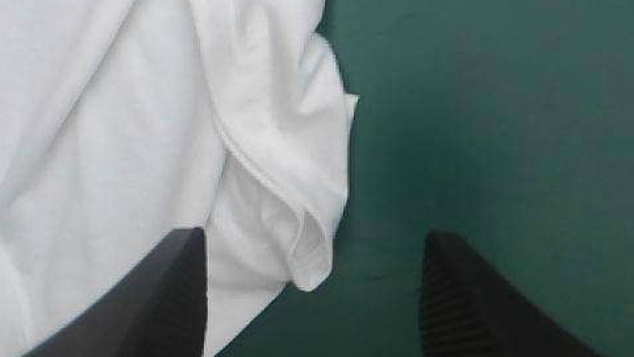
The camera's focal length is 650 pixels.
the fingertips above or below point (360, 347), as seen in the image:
Above.
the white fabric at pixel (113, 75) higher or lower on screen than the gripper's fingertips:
Higher.
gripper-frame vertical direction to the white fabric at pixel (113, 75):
Down.
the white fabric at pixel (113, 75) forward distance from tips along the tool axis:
192mm.
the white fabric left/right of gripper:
Left.
